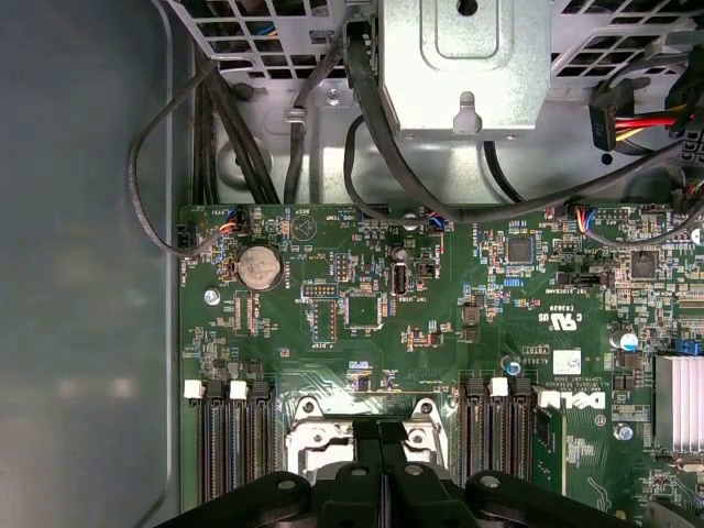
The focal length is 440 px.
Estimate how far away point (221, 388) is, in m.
0.192
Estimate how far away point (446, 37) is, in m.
0.124
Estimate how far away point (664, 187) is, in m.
0.217
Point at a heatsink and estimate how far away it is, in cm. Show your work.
Location: (678, 374)
Endpoints: (679, 356), (679, 452)
Span in pixels = 452 - 356 = 96 px
Actual span: about 4.4 cm
Depth = focal length * actual span / span in pixels = 440 * 4.4 / 96 = 20.2 cm
